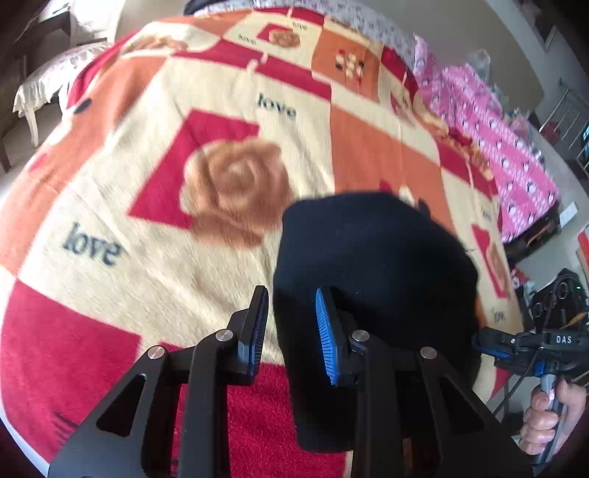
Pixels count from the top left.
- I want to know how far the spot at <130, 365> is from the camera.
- 94 millimetres
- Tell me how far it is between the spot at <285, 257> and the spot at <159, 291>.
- 90 millimetres
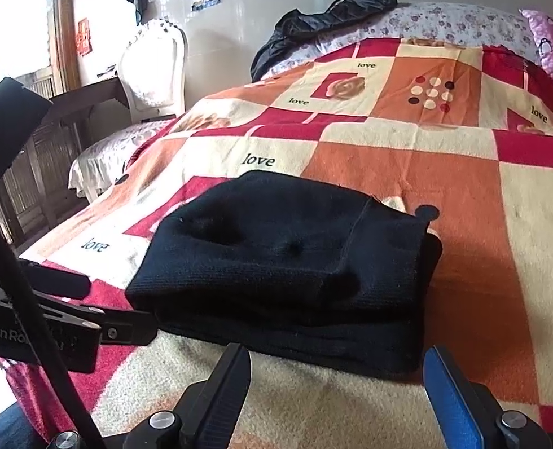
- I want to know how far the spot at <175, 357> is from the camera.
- 223 millimetres
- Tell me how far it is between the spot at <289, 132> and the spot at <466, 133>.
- 269 millimetres
